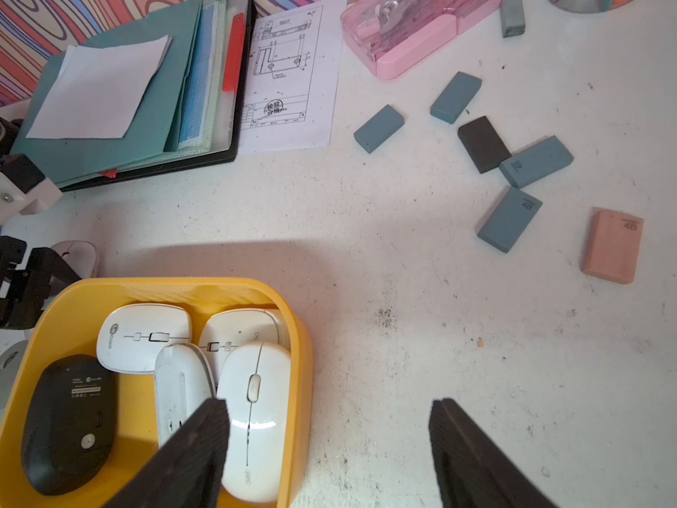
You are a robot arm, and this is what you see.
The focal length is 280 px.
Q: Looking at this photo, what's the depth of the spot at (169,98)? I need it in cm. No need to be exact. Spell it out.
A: thirty-four centimetres
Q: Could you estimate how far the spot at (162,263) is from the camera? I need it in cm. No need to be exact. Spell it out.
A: thirty-one centimetres
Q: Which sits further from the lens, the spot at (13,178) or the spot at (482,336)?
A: the spot at (13,178)
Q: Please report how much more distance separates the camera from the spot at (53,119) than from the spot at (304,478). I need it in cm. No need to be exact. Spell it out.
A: eighteen centimetres
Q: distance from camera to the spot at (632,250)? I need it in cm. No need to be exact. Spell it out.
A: twenty centimetres
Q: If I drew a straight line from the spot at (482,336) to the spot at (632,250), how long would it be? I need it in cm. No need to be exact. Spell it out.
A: twelve centimetres
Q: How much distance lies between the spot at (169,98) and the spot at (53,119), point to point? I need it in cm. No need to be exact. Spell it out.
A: twenty centimetres
